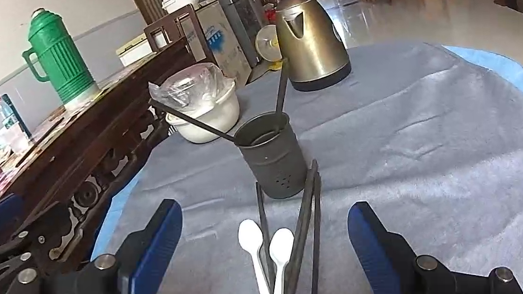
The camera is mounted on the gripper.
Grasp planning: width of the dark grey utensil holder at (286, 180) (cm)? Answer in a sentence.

The width of the dark grey utensil holder at (286, 180) is 7.3 cm.

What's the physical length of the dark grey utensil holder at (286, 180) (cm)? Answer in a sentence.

The true length of the dark grey utensil holder at (286, 180), not its pixel size, is 12.5 cm.

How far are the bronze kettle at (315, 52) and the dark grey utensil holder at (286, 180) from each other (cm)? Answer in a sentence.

Taking depth into account, the bronze kettle at (315, 52) and the dark grey utensil holder at (286, 180) are 33.9 cm apart.

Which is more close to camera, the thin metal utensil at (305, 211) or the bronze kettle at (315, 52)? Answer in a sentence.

For the thin metal utensil at (305, 211) versus the bronze kettle at (315, 52), closer to the camera is the thin metal utensil.

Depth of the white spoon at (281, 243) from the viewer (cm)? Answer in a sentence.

The white spoon at (281, 243) is at a depth of 32.8 cm.

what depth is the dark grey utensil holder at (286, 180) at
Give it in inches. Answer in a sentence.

From the lens, the dark grey utensil holder at (286, 180) is about 15.3 in away.

